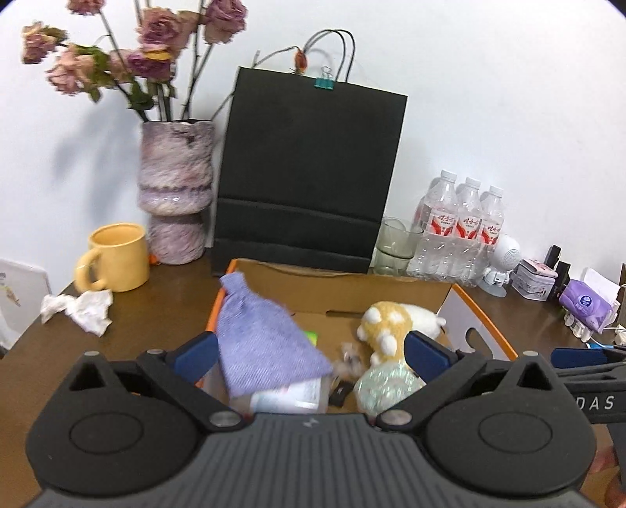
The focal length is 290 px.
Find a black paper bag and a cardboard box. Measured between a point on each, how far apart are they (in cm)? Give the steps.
Black paper bag: pixel (309, 172), depth ≈ 41.1 cm
Cardboard box: pixel (344, 279), depth ≈ 39.1 cm
Gap across the image ≈ 16.0 cm
Depth gap = 41.1 − 39.1 = 2.0 cm
Total distance = √(gap across the image² + depth gap²) = √(16.0² + 2.0²) = 16.1 cm
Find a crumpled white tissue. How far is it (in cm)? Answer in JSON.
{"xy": [78, 309], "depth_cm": 28.8}
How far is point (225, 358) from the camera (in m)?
0.230
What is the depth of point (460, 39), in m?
0.395
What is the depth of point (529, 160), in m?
0.508
